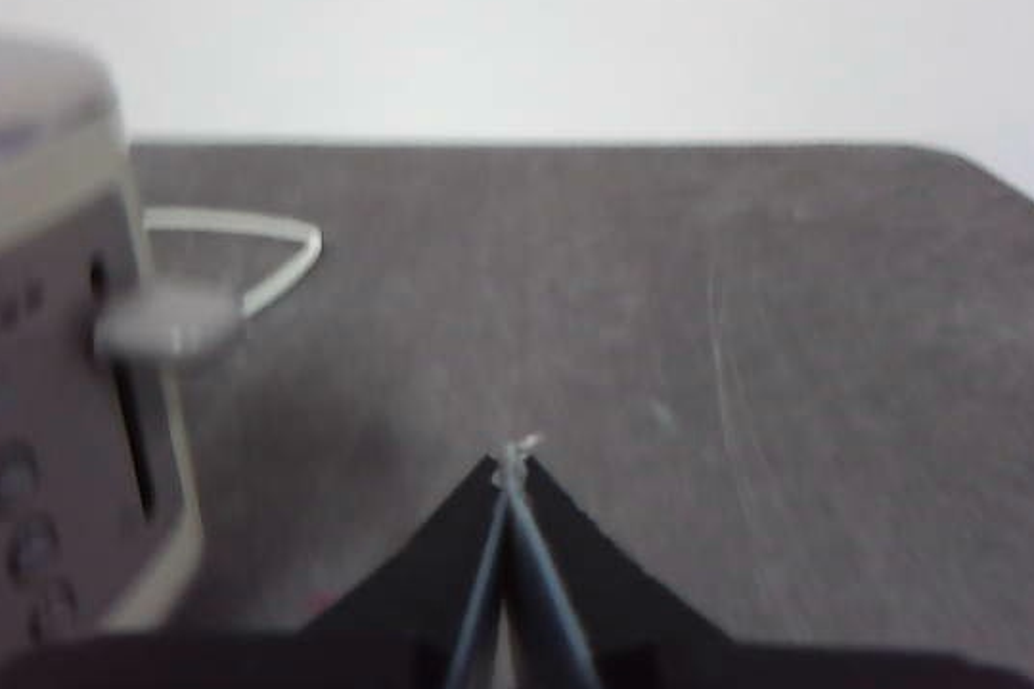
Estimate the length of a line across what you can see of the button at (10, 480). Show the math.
Real size ~ 1.5 cm
Edges: (10, 441), (10, 510)
Size in the image = 510 - 441 = 69 px
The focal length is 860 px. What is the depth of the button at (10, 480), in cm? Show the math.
Distance = focal length * real size / size in the image = 860 * 1.5 / 69 = 18.7 cm
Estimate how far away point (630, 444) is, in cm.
37.1
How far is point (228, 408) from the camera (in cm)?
38.9
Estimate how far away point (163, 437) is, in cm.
24.3
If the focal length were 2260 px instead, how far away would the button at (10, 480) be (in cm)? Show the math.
Distance = focal length * real size / size in the image = 2260 * 1.5 / 69 = 49.1 cm
